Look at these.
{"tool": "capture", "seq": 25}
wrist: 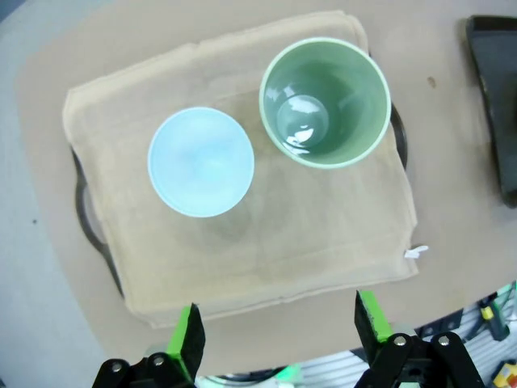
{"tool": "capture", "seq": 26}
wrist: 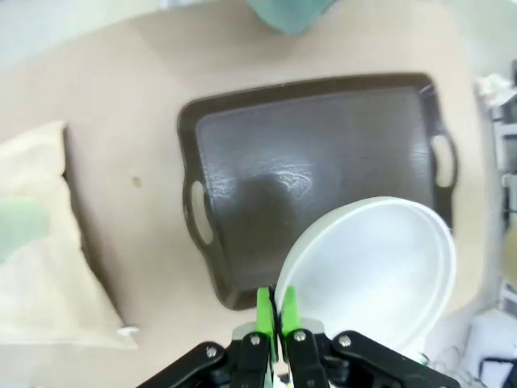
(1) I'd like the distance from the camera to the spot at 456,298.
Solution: approximately 45.8 centimeters
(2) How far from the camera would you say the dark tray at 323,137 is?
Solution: approximately 41.5 centimeters
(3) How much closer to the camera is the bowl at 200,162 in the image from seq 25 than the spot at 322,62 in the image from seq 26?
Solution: 8.6 centimeters
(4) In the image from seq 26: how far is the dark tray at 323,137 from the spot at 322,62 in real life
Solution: approximately 11.9 centimeters
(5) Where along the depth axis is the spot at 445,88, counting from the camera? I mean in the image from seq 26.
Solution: approximately 42.4 centimeters
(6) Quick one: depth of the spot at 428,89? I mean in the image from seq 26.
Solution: approximately 40.9 centimeters
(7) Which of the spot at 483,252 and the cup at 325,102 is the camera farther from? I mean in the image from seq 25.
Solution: the spot at 483,252
